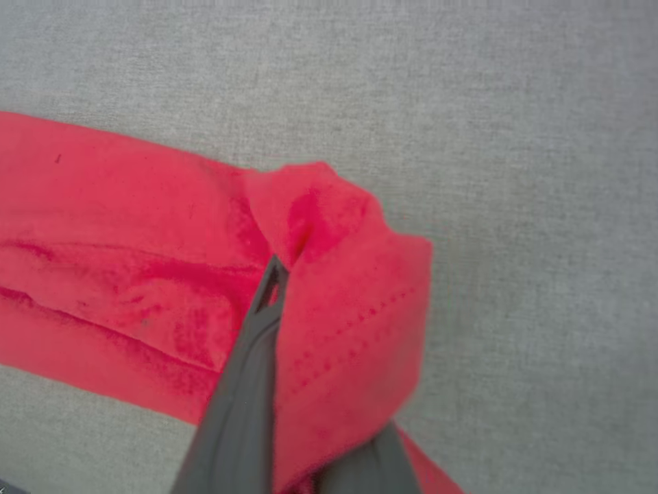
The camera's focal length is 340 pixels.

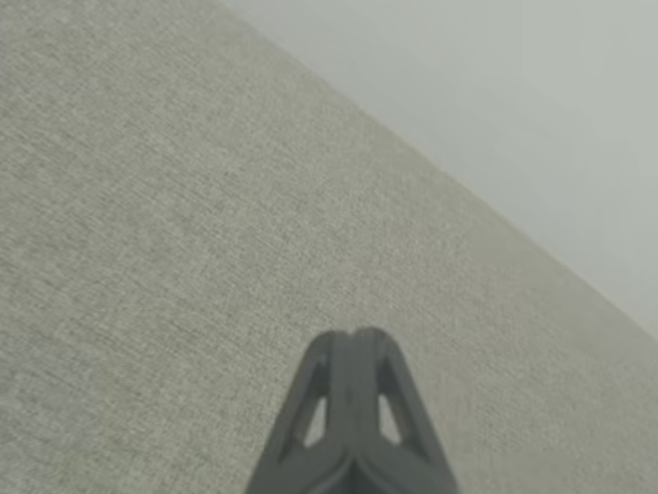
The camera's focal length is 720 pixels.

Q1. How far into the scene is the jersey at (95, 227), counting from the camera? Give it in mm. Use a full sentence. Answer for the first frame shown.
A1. The estimated depth of the jersey at (95, 227) from the camera is 154 millimetres.

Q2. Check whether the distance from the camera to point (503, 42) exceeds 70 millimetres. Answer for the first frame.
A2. yes

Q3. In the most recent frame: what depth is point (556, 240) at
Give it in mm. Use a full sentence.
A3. Relative to the camera, point (556, 240) sits at a depth of 683 millimetres.

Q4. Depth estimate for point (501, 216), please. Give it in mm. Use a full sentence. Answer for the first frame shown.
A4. The camera sees point (501, 216) at a depth of 152 millimetres.

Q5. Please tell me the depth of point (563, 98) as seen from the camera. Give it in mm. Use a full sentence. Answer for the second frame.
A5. Point (563, 98) is at a depth of 612 millimetres.

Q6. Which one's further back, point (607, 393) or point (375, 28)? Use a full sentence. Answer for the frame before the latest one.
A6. Of point (607, 393) and point (375, 28), the more distant from the viewpoint is point (375, 28).

